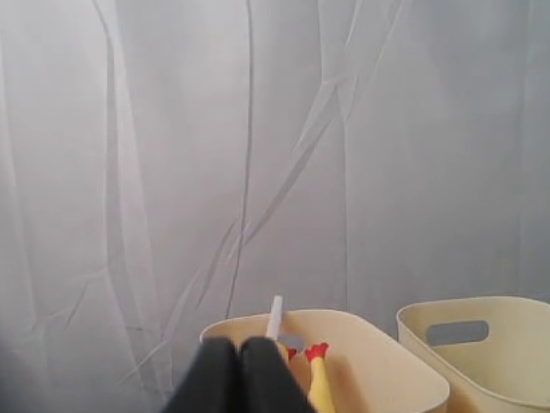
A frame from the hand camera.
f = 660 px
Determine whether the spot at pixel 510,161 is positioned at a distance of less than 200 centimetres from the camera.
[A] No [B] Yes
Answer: [B] Yes
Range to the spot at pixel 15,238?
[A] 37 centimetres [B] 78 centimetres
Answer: [B] 78 centimetres
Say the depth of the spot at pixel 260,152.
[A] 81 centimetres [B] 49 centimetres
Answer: [A] 81 centimetres
